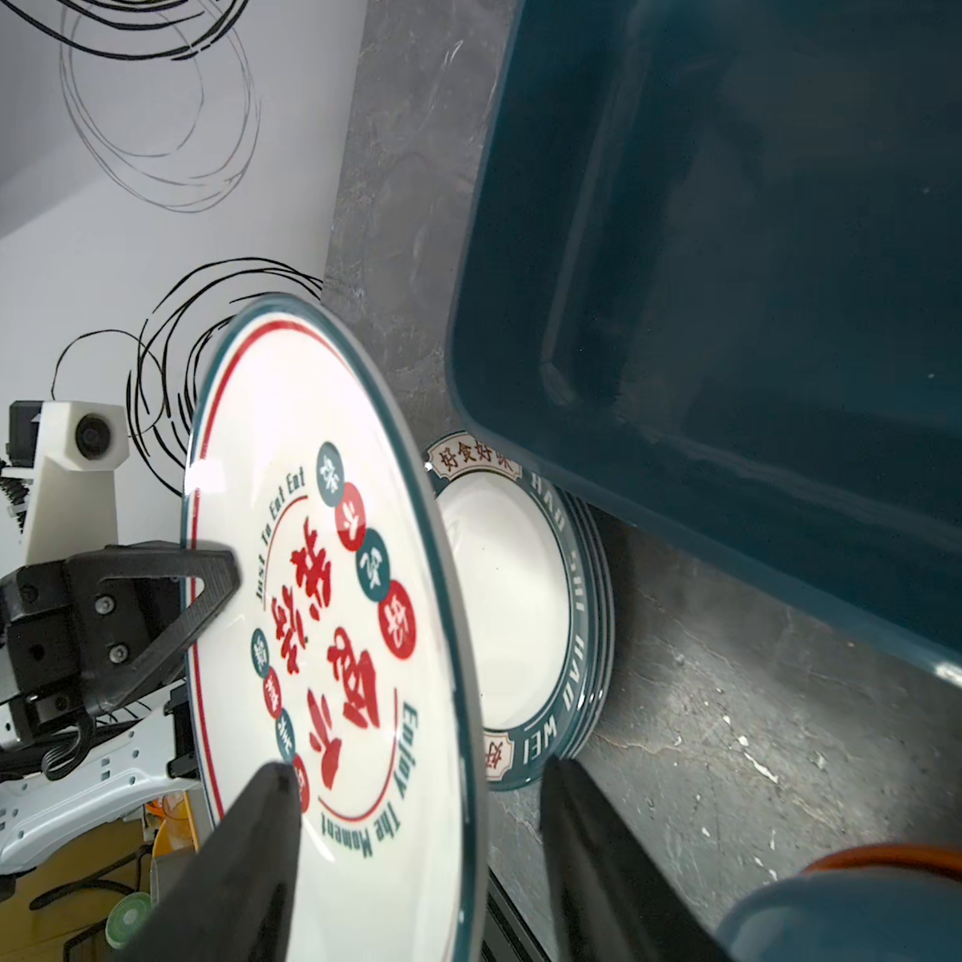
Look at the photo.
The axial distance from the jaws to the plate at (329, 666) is 59 mm.
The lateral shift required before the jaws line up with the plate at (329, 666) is 24 mm to the left.
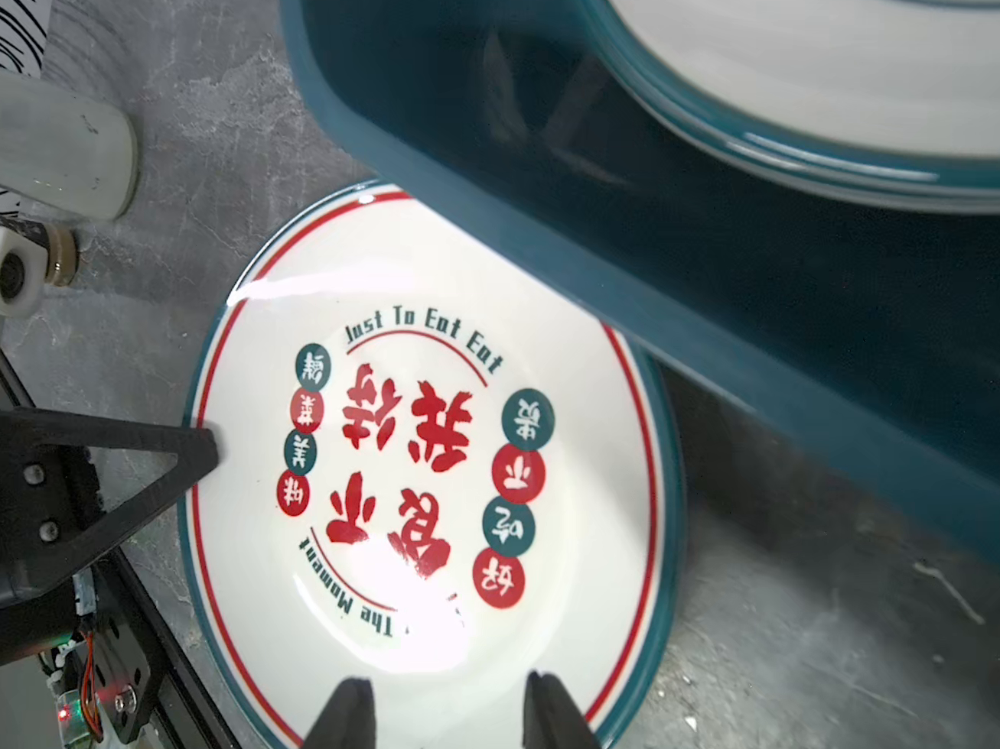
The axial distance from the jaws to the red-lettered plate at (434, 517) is 82 mm.
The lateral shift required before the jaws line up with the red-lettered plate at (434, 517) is 2 mm to the left.
